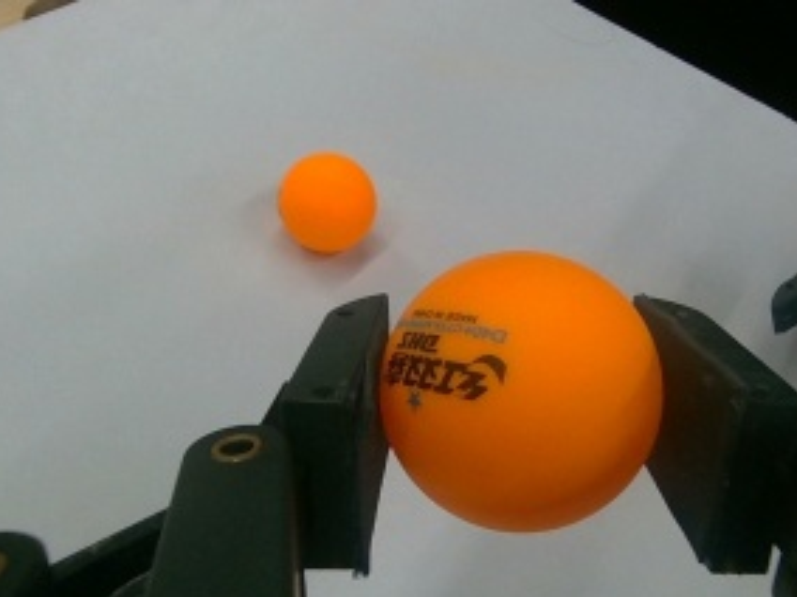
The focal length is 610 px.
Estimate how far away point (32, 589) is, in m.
0.056
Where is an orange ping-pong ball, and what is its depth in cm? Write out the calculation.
Position in the image: (519, 387)
Edge pixels: (381, 391), (660, 391)
Size in the image = 660 - 381 = 279 px
Physical size ≈ 4.0 cm
Depth = focal length * physical size / size in the image = 610 * 4.0 / 279 = 8.7 cm
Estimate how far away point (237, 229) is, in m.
0.262
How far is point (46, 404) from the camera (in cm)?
20.7
